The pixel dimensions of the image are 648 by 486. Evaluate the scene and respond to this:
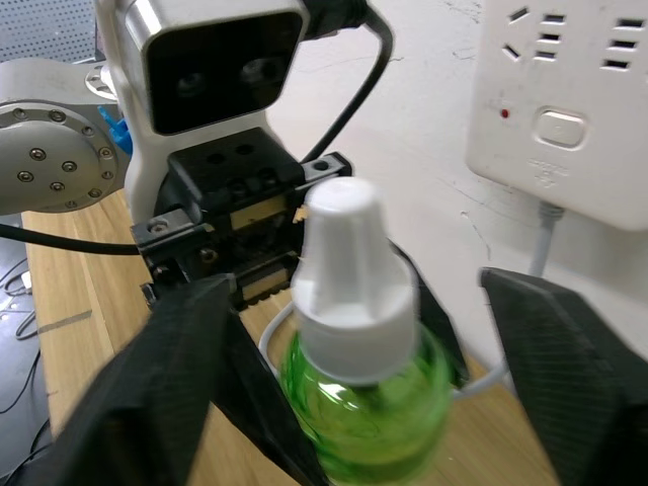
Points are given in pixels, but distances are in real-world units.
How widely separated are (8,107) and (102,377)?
0.556 feet

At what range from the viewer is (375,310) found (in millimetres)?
91

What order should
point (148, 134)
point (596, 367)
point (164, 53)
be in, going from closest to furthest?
point (596, 367) < point (164, 53) < point (148, 134)

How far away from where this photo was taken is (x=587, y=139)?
0.173 m

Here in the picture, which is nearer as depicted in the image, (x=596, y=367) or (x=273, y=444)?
(x=596, y=367)

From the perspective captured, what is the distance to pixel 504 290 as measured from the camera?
0.094 m

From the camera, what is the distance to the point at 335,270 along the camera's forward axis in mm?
90

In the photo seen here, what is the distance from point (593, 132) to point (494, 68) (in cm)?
5.4

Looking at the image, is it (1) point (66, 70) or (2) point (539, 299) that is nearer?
(2) point (539, 299)

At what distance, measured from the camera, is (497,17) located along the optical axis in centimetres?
17.5

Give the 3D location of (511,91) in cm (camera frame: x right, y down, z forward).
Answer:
(9.2, -7.4, 18.8)

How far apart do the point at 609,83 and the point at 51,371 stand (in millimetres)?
506

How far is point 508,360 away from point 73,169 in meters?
0.209

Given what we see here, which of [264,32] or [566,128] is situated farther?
[566,128]

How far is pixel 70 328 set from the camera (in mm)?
441

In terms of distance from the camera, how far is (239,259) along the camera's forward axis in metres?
0.146

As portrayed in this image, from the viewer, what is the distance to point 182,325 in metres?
0.074

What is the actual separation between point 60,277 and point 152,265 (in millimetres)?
457

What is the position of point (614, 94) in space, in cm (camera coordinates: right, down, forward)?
(11.9, -6.1, 15.8)

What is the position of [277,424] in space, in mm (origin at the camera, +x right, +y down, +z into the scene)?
(-12, 46, 101)

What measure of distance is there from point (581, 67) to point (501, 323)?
13.2 centimetres

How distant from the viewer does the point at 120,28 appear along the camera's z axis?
0.105 meters

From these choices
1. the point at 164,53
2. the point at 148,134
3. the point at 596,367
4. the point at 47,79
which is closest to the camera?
the point at 596,367
